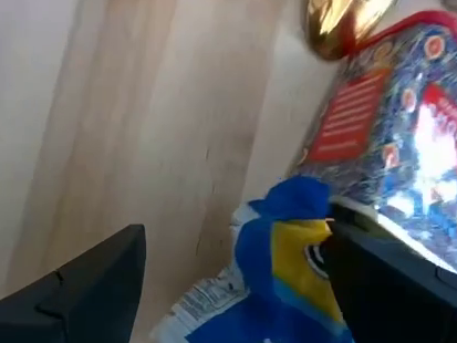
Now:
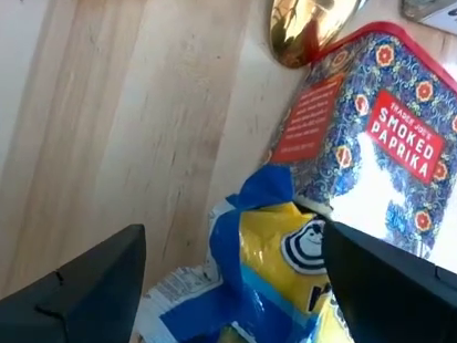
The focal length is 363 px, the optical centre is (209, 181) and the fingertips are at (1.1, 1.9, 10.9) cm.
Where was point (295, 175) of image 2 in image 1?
[337, 175]
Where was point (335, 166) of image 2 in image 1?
[382, 166]
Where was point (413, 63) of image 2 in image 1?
out of view
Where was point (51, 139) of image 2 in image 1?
[83, 136]
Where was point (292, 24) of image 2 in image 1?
[328, 16]
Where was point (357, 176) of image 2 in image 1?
[405, 176]
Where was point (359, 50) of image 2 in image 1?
[405, 41]
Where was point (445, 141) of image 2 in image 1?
out of view
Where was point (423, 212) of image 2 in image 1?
out of view
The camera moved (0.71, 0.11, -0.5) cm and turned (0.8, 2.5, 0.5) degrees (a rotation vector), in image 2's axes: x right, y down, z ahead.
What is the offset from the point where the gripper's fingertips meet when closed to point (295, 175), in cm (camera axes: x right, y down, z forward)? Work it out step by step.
Match in image 1: (337, 175)
Lens distortion: small
Without the rotation = (337, 175) rotated by (-0.8, -2.5, -0.5) degrees = (319, 179)
Shift in x = 319 - 295 = 24 px
Pixels from centre = 319 - 209 = 110 px
Depth = (focal length * move right - pixels from centre * move ahead) / shift = (363 * 0.71 - 110 * (-0.5)) / 24 = (257.73 - (-55)) / 24 = 312.73 / 24 = 13.0 cm
Right of the camera = (x - centre x) * depth / focal length = (295 - 209) * 13.0 / 363 = 3.1 cm
Down from the camera = (y - centre y) * depth / focal length = (175 - 181) * 13.0 / 363 = -0.2 cm
Offset = (right, down, depth) - fingertips = (3.1, -0.2, 13.0) - (1.1, 1.9, 10.9) = (2.0, -2.1, 2.1) cm
If I closed now, would that point be between the fingertips? no
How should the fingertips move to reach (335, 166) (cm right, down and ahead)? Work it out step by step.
Match in image 1: (382, 166)
Lens distortion: small
Without the rotation = (382, 166) rotated by (-0.8, -2.5, -0.5) degrees = (363, 170)
Shift in x = 363 - 335 = 28 px
Pixels from centre = 363 - 209 = 154 px
Depth = (focal length * move right - pixels from centre * move ahead) / shift = (363 * 0.71 - 154 * (-0.5)) / 28 = (257.73 - (-77)) / 28 = 334.73 / 28 = 12.0 cm
Right of the camera = (x - centre x) * depth / focal length = (335 - 209) * 12.0 / 363 = 4.2 cm
Down from the camera = (y - centre y) * depth / focal length = (166 - 181) * 12.0 / 363 = -0.5 cm
Offset = (right, down, depth) - fingertips = (4.2, -0.5, 12.0) - (1.1, 1.9, 10.9) = (3.1, -2.4, 1.1) cm
If I closed now, would that point be between the fingertips? no
